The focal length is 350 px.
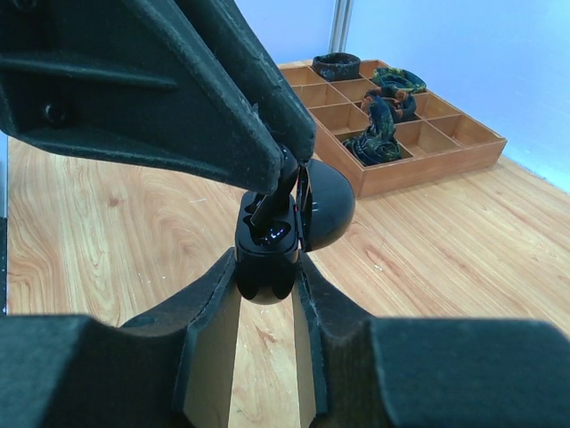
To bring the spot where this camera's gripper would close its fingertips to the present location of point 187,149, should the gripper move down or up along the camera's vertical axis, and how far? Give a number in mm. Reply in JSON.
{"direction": "up", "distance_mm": 37}

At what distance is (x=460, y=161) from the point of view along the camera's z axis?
0.508m

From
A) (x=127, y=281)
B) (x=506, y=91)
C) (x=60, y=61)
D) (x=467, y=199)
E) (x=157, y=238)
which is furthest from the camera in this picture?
(x=506, y=91)

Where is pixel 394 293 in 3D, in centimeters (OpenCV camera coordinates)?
(11.7, 8.6, 36.1)

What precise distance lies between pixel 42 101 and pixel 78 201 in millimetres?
383

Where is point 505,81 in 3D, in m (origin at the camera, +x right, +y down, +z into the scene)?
(0.371, -0.216, 0.571)

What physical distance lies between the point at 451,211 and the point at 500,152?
0.160 m

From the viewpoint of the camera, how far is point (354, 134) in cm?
50.9

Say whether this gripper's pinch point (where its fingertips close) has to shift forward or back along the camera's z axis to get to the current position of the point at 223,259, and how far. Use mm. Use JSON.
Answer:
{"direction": "back", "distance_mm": 20}

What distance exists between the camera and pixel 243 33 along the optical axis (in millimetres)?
97

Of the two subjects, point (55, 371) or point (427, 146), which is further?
point (427, 146)

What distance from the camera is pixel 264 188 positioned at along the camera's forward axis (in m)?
0.094

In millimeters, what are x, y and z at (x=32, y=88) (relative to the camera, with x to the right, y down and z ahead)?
(-70, -34, 95)

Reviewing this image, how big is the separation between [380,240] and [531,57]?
0.396 metres

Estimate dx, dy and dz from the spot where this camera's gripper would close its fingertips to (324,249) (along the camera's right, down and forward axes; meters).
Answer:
(0.055, 0.024, 0.252)

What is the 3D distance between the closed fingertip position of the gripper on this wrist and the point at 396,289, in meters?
0.258

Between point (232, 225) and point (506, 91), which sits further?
point (506, 91)

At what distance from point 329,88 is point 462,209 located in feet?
1.043

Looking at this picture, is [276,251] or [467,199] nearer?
[276,251]

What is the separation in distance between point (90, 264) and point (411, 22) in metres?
0.717

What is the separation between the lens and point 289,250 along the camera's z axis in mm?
104

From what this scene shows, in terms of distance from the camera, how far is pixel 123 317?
12.64 inches

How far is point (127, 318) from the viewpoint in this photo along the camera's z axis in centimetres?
32.1

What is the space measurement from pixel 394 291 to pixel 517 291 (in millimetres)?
138

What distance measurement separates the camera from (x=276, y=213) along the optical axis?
0.372 feet

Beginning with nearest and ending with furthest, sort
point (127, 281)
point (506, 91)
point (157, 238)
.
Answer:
point (127, 281) < point (157, 238) < point (506, 91)

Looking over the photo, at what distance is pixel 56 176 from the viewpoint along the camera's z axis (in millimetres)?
466
